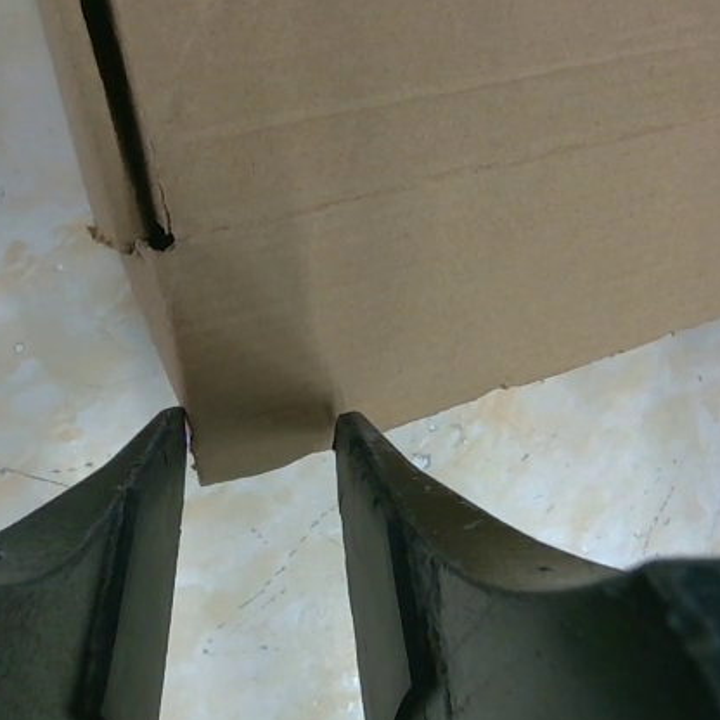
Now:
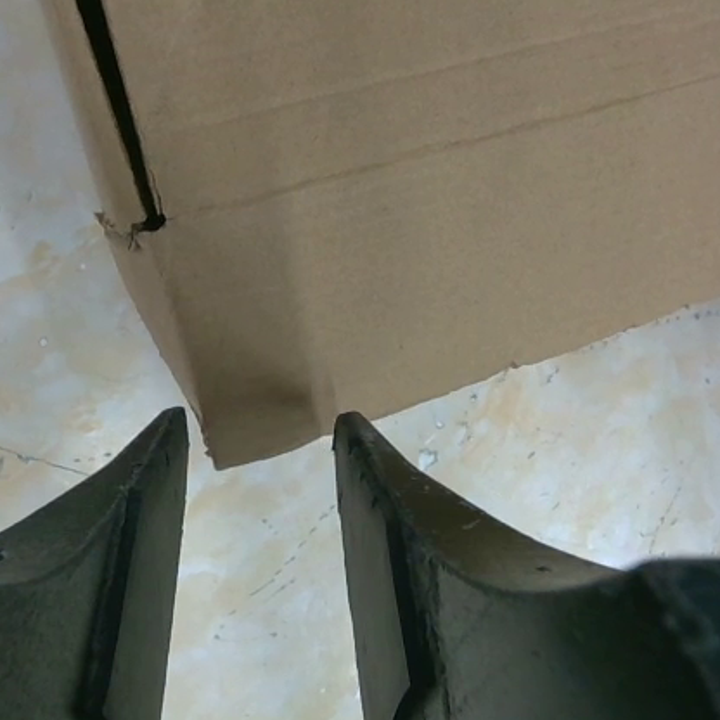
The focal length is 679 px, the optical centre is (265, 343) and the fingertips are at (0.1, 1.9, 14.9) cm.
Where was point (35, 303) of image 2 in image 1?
[10, 307]
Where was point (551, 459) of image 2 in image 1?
[545, 461]
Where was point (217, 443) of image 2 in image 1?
[205, 459]
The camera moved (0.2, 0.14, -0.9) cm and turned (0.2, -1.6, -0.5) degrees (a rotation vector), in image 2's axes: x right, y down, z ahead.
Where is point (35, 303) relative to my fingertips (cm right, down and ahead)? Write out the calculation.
Match in image 1: (10, 307)
Lens distortion: small
With the camera's turn undone = (10, 307) rotated by (-0.2, 1.6, 0.5) degrees = (32, 308)
Parallax in y = 308 - 303 = 5 px, too small to triangulate
Depth by eye ≈ 19.4 cm
Right of the camera = (x - centre x) × depth / focal length = (35 - 265) × 19.4 / 679 = -6.6 cm
Down from the camera = (y - centre y) × depth / focal length = (303 - 343) × 19.4 / 679 = -1.1 cm
From the fingertips = (right, down, depth) - fingertips = (-6.6, -1.1, 19.4) - (0.1, 1.9, 14.9) = (-6.7, -3.0, 4.5) cm
Between the fingers? no
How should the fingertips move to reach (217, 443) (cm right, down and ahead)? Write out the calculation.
Match in image 1: (205, 459)
Lens distortion: small, but the point shifts too little to triangulate reliably
Depth by eye ≈ 15.5 cm
Right of the camera = (x - centre x) × depth / focal length = (217 - 265) × 15.5 / 679 = -1.1 cm
Down from the camera = (y - centre y) × depth / focal length = (443 - 343) × 15.5 / 679 = 2.3 cm
From the fingertips = (right, down, depth) - fingertips = (-1.1, 2.3, 15.5) - (0.1, 1.9, 14.9) = (-1.2, 0.4, 0.6) cm
Between the fingers? yes
